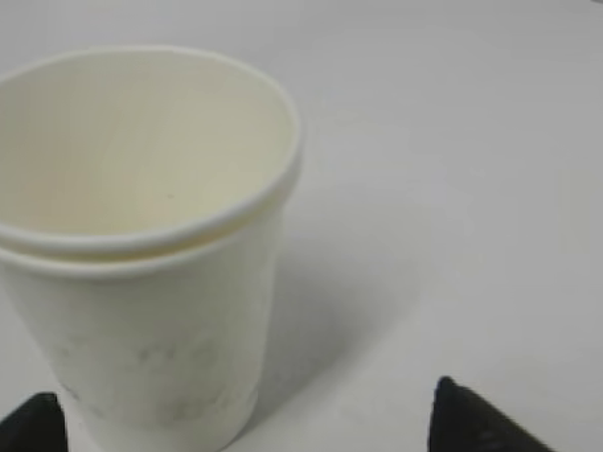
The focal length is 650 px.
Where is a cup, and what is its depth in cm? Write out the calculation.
Position in the image: (120, 179)
Opposite edges: (53, 59), (260, 371)
Size in pixels = √((260 - 53)² + (371 - 59)²) = 374 px
Real size ≈ 9.2 cm
Distance = focal length × real size / size in pixels = 650 × 9.2 / 374 = 16.0 cm
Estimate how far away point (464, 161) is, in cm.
28.5
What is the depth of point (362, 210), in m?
0.262
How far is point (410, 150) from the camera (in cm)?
29.3
